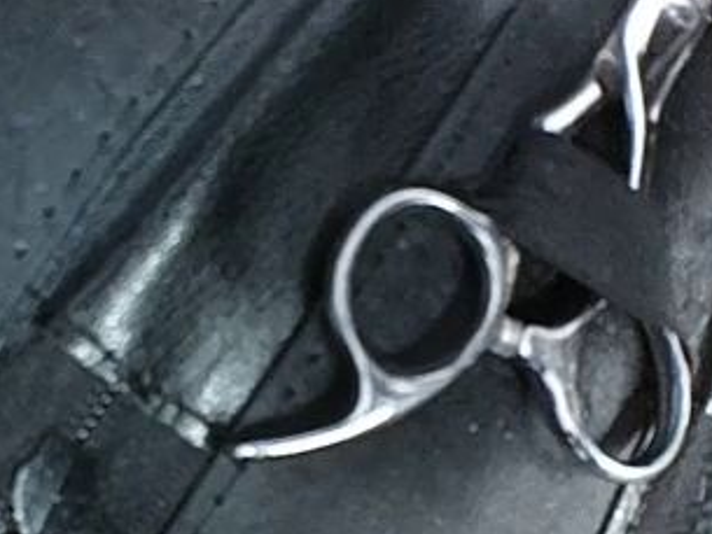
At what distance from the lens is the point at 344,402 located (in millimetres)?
96

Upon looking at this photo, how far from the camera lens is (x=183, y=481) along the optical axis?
88 mm

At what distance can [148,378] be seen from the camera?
8.7 cm

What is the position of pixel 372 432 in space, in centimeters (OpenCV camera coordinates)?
(0.2, 2.1, 9.7)

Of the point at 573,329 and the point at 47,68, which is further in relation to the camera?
the point at 573,329

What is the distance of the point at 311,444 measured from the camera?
93mm

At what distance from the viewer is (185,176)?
0.090m

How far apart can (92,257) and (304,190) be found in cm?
2.8

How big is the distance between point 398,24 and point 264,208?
0.033 metres

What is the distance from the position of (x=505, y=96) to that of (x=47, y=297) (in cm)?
6.8

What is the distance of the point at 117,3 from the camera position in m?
0.082

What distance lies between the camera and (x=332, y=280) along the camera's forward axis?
0.095m

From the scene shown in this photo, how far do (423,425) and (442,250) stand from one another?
0.023 meters

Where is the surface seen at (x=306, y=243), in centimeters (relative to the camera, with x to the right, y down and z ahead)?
(-0.6, -0.3, 9.7)

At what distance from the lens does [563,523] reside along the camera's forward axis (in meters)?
0.107

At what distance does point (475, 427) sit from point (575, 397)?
0.015 meters

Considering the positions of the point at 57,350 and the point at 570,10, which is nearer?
the point at 57,350

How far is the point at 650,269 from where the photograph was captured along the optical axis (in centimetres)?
11.0

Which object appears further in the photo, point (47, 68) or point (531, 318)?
point (531, 318)

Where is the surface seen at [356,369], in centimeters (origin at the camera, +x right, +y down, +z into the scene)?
(0.0, 1.2, 9.5)

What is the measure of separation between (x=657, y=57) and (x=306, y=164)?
0.205 ft
